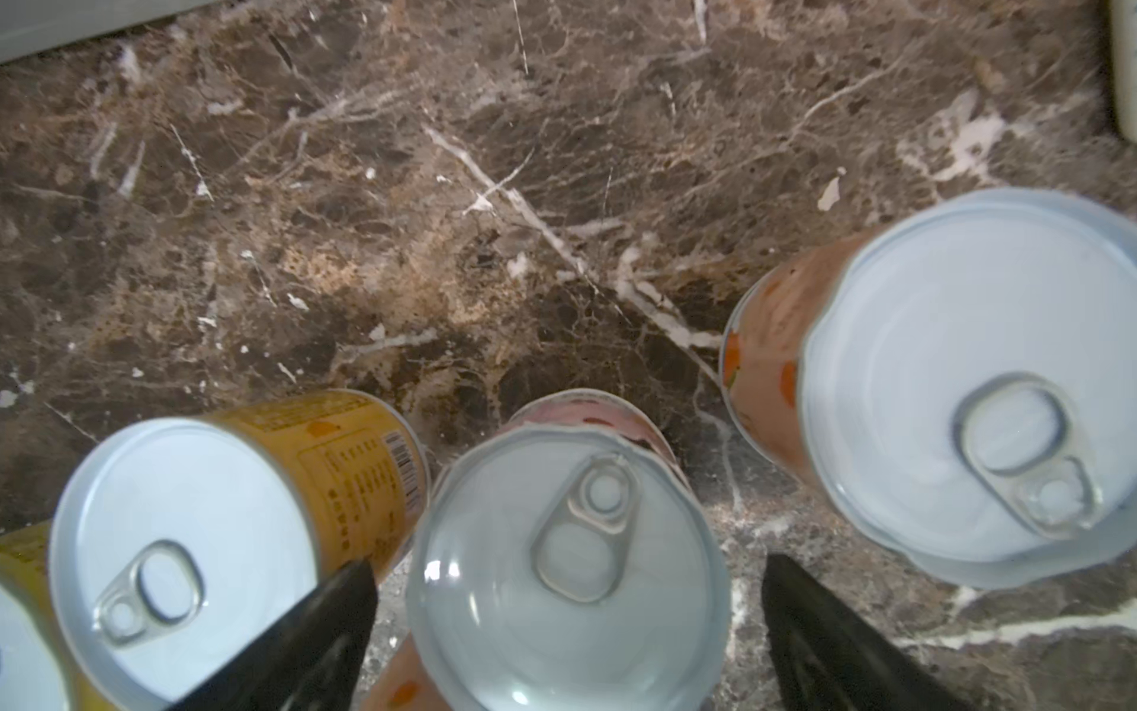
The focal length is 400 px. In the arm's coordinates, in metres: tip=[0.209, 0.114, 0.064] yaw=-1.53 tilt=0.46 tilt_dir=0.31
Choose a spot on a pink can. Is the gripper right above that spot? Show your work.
Pink can: at (566, 554)
Where the gripper would land: (563, 578)
Gap right in the picture ~ 0.002 m
Gap up in the picture ~ 0.010 m
Picture right, in the arm's axes = (cos(yaw), sin(yaw)) = (cos(-1.53), sin(-1.53)) = (0.041, -0.999)
Picture up, in the arm's axes = (-sin(yaw), cos(yaw)) = (0.999, 0.041)
Move = gap right * picture right + gap up * picture up = 0.002 * (0.041, -0.999) + 0.010 * (0.999, 0.041) = (0.010, -0.002) m
New position = tip + move = (0.209, 0.114) + (0.010, -0.002) = (0.219, 0.112) m
Length of the move = sqrt(0.010**2 + (-0.002)**2) = 0.010 m
Lined up (within 0.02 m)? 0.010 < 0.02, so yes
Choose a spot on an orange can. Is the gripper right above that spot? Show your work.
Orange can: at (960, 400)
Where the gripper would land: (563, 578)
Gap right in the picture ~ 0.083 m
Gap up in the picture ~ 0.041 m
Picture right, in the arm's axes = (cos(yaw), sin(yaw)) = (cos(-1.53), sin(-1.53)) = (0.041, -0.999)
Picture up, in the arm's axes = (-sin(yaw), cos(yaw)) = (0.999, 0.041)
Move = gap right * picture right + gap up * picture up = 0.083 * (0.041, -0.999) + 0.041 * (0.999, 0.041) = (0.044, -0.081) m
New position = tip + move = (0.209, 0.114) + (0.044, -0.081) = (0.253, 0.033) m
Length of the move = sqrt(0.044**2 + (-0.081)**2) = 0.092 m
Lined up (within 0.02 m)? 0.092 >= 0.02, so no
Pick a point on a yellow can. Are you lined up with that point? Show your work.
Yellow can: at (215, 523)
Where the gripper would land: (563, 578)
Gap right in the picture ~ -0.088 m
Gap up in the picture ~ 0.010 m
Picture right, in the arm's axes = (cos(yaw), sin(yaw)) = (cos(-1.53), sin(-1.53)) = (0.041, -0.999)
Picture up, in the arm's axes = (-sin(yaw), cos(yaw)) = (0.999, 0.041)
Move = gap right * picture right + gap up * picture up = -0.088 * (0.041, -0.999) + 0.010 * (0.999, 0.041) = (0.006, 0.088) m
New position = tip + move = (0.209, 0.114) + (0.006, 0.088) = (0.215, 0.202) m
Length of the move = sqrt(0.006**2 + 0.088**2) = 0.088 m
Lined up (within 0.02 m)? 0.088 >= 0.02, so no
